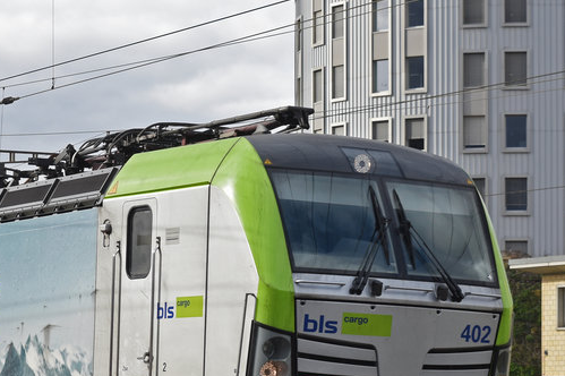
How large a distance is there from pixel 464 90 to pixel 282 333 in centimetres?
4827

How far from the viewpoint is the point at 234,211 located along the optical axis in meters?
13.6

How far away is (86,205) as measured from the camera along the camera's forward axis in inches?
611

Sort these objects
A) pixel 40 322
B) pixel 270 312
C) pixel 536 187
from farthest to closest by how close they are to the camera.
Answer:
pixel 536 187
pixel 40 322
pixel 270 312

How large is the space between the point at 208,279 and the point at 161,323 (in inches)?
31.7

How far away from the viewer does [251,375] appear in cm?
1320

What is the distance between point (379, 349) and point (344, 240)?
0.99m

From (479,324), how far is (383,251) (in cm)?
120

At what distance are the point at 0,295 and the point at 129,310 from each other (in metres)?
2.49

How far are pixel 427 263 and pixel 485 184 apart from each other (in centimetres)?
4945

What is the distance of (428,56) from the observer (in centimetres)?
6369

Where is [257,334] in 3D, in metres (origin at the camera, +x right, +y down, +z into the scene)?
(-0.21, 1.22, 13.19)

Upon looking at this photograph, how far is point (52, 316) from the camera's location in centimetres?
1584

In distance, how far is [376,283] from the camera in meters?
13.8

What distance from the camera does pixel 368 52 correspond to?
64916mm

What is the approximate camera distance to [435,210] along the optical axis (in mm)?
14645

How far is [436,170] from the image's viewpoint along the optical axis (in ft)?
49.1

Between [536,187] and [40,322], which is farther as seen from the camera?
[536,187]

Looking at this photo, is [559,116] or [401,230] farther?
[559,116]

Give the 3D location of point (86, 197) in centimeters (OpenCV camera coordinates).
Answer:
(-192, 9, 1556)

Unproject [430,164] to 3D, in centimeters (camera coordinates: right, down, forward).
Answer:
(138, -22, 1502)

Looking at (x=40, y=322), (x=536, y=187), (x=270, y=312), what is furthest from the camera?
(x=536, y=187)
